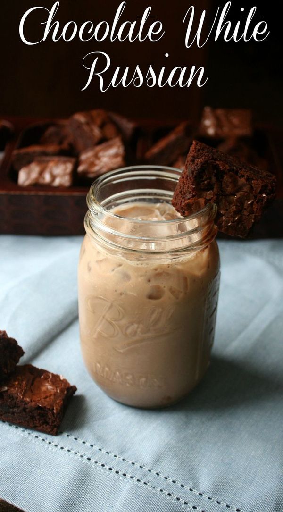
Q1. What's the end-to-end length of the glass jar at (145, 289)? In m, please.
A1. 0.132 meters.

Q2. How far is the chocolate brownie piece at (223, 188) located from the jar rim at (145, 228)? In m, please.
A2. 0.047 meters.

Q3. Give me the width of the chocolate brownie piece at (223, 188), please. In m, please.
A3. 0.047 meters.

Q4. open gripper how much for the glass jar at (145, 289)? In m, please.
A4. 0.076 meters.

Q5. How long is the jar rim at (145, 228) in actual size? In m, please.
A5. 0.072 meters.

